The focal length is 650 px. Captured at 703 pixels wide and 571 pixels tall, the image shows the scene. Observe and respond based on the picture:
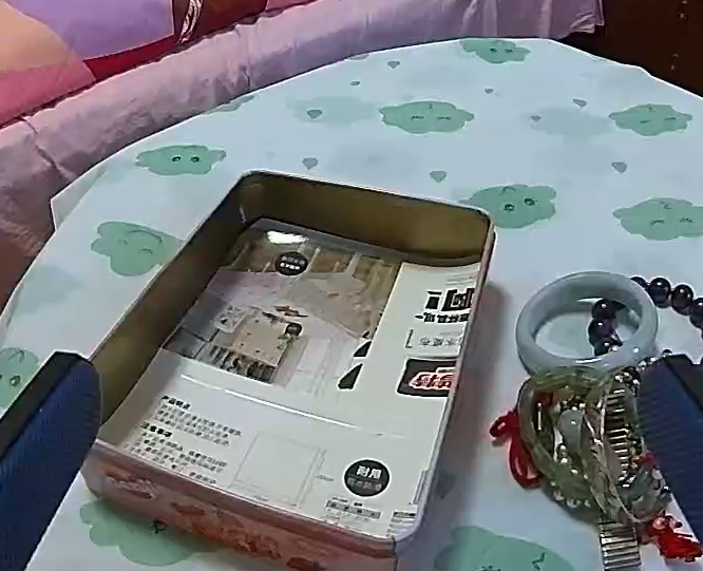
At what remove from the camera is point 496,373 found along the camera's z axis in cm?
32.0

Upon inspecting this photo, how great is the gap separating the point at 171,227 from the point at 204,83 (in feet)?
2.031

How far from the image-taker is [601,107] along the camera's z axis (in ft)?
1.599

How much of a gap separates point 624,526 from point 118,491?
210 millimetres

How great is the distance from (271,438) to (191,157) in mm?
245

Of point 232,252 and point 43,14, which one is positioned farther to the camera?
point 43,14

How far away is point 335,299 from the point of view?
358mm

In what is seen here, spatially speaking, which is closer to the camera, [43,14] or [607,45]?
[43,14]

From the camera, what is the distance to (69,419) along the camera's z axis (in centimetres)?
9.9

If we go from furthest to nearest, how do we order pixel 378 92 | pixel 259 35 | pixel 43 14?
pixel 259 35 > pixel 43 14 > pixel 378 92

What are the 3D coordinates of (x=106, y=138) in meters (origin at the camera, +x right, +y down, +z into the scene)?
(-0.353, -0.200, 0.867)

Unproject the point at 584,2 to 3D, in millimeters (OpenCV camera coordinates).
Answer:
(616, -724, 1508)

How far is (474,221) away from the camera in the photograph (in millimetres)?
349

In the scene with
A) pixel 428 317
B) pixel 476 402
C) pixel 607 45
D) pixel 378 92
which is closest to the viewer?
pixel 476 402

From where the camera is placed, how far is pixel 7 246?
824 mm

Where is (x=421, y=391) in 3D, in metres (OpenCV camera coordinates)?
(0.033, 0.051, 0.308)

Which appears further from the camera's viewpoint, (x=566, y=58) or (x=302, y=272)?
(x=566, y=58)

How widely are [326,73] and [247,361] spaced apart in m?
0.319

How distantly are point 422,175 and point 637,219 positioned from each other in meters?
0.149

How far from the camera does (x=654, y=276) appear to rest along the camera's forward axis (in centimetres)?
35.8

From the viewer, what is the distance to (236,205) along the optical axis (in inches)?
14.84

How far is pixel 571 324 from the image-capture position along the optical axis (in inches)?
13.38

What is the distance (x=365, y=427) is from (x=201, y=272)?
0.128 metres
